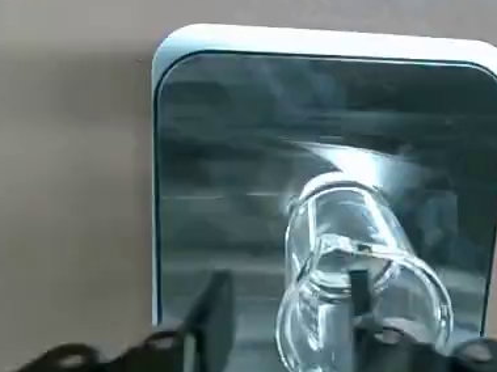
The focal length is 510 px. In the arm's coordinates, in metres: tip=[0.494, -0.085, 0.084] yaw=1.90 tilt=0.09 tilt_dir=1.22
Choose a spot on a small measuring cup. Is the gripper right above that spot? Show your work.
Small measuring cup: at (323, 312)
Spot straight below the gripper: (293, 285)
Offset right in the picture: about 0.008 m
Offset up in the picture: about -0.005 m
Picture right, in the arm's axes = (cos(yaw), sin(yaw)) = (cos(1.90), sin(1.90)) = (-0.323, 0.946)
Picture up, in the arm's axes = (-sin(yaw), cos(yaw)) = (-0.946, -0.323)
Move = offset right * picture right + offset up * picture up = 0.008 * (-0.323, 0.946) + (-0.005) * (-0.946, -0.323) = (0.002, 0.009) m
Goal = tip + move = (0.494, -0.085) + (0.002, 0.009) = (0.496, -0.076) m
Length of the move = sqrt(0.002^2 + 0.009^2) = 0.009 m
Lined up (within 0.02 m)? 0.009 < 0.02, so yes
